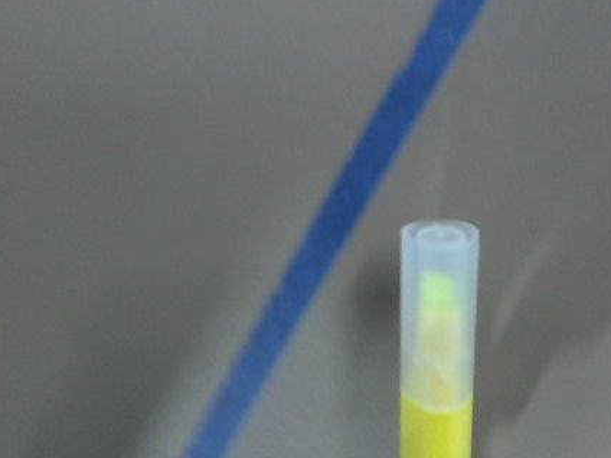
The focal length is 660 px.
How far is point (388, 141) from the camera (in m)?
0.168
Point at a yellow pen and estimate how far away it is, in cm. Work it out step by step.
Position in the image: (440, 249)
Edge pixels: (401, 367), (473, 367)
Size in the image = 473 - 401 = 72 px
Actual size: about 1.6 cm
Depth = focal length * actual size / size in the image = 660 * 1.6 / 72 = 14.7 cm
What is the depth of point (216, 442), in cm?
18.3
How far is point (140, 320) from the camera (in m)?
0.177
